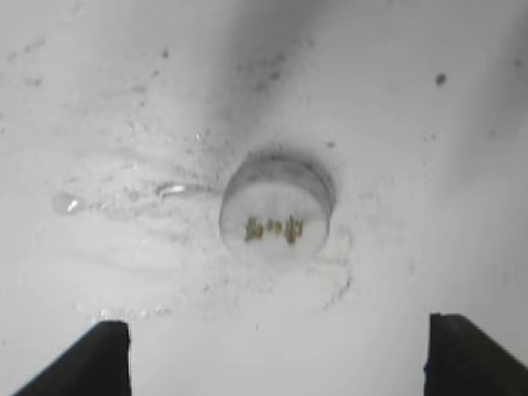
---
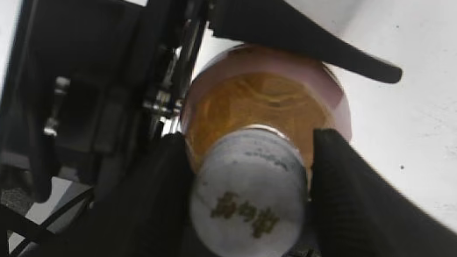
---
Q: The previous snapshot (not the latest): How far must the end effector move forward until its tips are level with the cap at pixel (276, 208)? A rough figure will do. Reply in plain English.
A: Projected onto the approach axis, the distance from the fingertips to the cap at pixel (276, 208) comes to 2 in.
